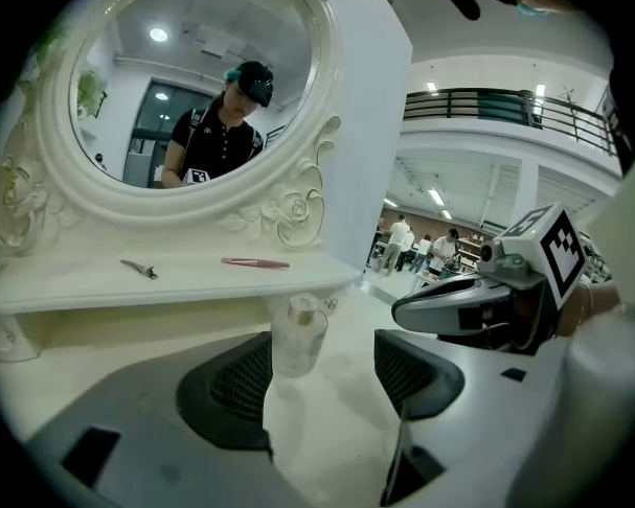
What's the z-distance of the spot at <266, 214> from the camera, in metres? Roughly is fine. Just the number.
0.28
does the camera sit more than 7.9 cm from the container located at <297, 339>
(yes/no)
Yes
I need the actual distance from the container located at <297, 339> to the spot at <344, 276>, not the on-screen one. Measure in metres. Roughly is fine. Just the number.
0.16
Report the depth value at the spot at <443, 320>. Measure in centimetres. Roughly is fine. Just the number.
10
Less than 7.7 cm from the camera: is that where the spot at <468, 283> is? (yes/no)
No
